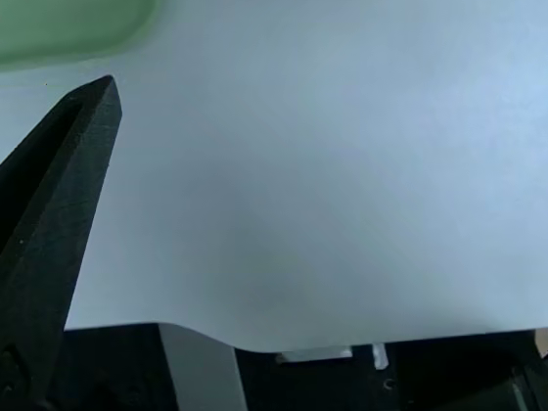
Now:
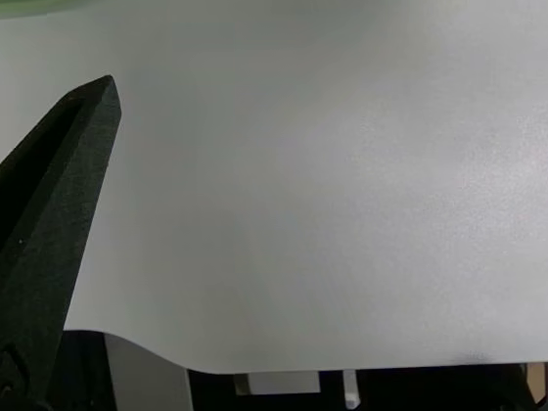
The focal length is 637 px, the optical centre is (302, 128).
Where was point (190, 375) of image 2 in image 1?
[236, 352]
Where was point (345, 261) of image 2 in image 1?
[375, 251]
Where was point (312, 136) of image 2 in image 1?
[342, 148]
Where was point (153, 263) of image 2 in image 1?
[208, 262]
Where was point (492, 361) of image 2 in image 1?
[504, 329]
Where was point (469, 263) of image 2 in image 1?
[481, 248]
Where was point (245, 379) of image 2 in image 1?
[283, 353]
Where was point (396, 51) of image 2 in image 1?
[411, 72]
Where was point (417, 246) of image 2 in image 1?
[436, 235]
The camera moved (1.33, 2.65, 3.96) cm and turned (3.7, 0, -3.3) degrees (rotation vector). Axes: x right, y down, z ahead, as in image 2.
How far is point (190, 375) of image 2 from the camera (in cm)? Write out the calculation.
Match in image 1: (236, 352)
Lens distortion: small
Without the rotation = (236, 352) rotated by (-3.7, 0, 3.3) degrees = (220, 395)
Disparity in x = 220 − 190 = 30 px
Pixels from centre = 220 − 302 = -82 px
Depth = (focal length × move right − pixels from centre × move ahead) / disparity = (637 × 1.33 − (-82) × 3.96) / 30 = (847.21 − (-324.72)) / 30 = 1171.93 / 30 = 39.1 cm
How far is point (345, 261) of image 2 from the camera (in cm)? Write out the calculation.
Match in image 1: (375, 251)
Lens distortion: small
Without the rotation = (375, 251) rotated by (-3.7, 0, 3.3) degrees = (368, 298)
Disparity in y = 298 − 261 = 37 px
Pixels from centre = 298 − 128 = 170 px
Depth = (focal length × move down − pixels from centre × move ahead) / disparity = (637 × 2.65 − 170 × 3.96) / 37 = (1688.05 − 673.2) / 37 = 1014.85 / 37 = 27.4 cm
